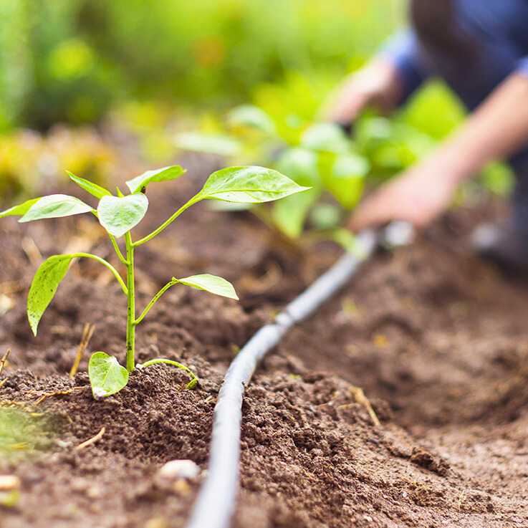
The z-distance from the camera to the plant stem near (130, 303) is 48 cm.
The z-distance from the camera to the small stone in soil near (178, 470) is 42 cm.
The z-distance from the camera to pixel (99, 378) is 46 cm.
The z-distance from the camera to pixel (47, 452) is 44 cm.
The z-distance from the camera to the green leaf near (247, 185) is 47 cm.
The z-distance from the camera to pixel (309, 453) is 49 cm.
